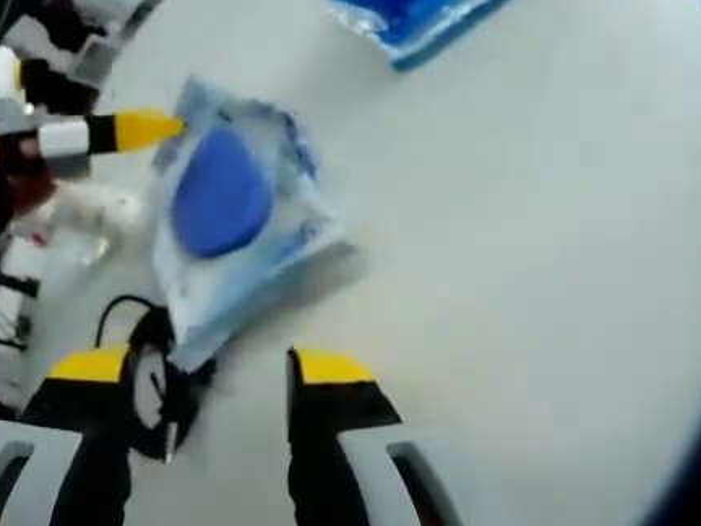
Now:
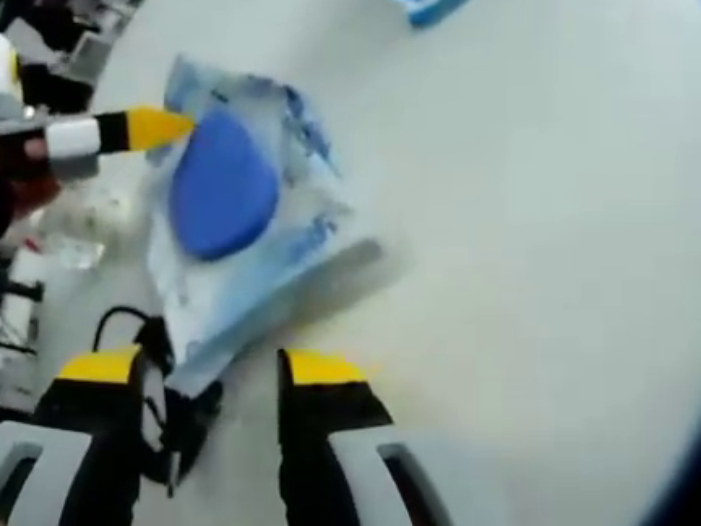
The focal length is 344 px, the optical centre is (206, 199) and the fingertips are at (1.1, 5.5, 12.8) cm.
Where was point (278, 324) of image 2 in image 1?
[267, 310]
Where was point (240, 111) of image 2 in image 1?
[243, 130]
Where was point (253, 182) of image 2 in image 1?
[250, 193]
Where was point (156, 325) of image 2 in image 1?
[158, 314]
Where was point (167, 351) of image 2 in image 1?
[169, 335]
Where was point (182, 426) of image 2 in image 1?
[179, 398]
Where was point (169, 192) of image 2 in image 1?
[173, 197]
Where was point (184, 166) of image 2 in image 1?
[188, 175]
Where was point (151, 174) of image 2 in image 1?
[157, 181]
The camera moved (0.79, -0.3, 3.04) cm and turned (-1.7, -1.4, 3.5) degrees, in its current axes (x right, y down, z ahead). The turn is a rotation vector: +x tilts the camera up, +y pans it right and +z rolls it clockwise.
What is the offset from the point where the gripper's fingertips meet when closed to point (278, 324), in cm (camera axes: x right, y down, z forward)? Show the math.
Match in image 1: (267, 310)
Lens distortion: small
Without the rotation = (267, 310) rotated by (1.7, 1.4, -3.5) degrees = (281, 295)
Shift in y = 295 − 324 = -29 px
Pixels from centre = 295 − 199 = 96 px
Depth = (focal length × move down − pixels from centre × move ahead) / shift = (344 × (-0.3) − 96 × 3.04) / (-29) = (-103.2 − 291.84) / (-29) = -395.04 / (-29) = 13.6 cm
Right of the camera ≈ 3.0 cm
Down from the camera ≈ 5.3 cm
From the fingertips = (right, down, depth) − fingertips = (3.0, 5.3, 13.6) − (1.1, 5.5, 12.8) = (1.9, -0.2, 0.8) cm
Would the fingertips close on that exact spot? maybe
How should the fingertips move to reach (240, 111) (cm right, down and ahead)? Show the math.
Match in image 1: (243, 130)
Lens distortion: small
Without the rotation = (243, 130) rotated by (1.7, 1.4, -3.5) degrees = (247, 117)
Shift in x = 247 − 240 = 7 px, too small to triangulate
Depth ≈ 19.8 cm
Right of the camera ≈ 2.1 cm
Down from the camera ≈ -5.2 cm
From the fingertips = (right, down, depth) − fingertips = (2.1, -5.2, 19.8) − (1.1, 5.5, 12.8) = (1.0, -10.7, 7.0) cm
Would the fingertips close on that exact spot? no
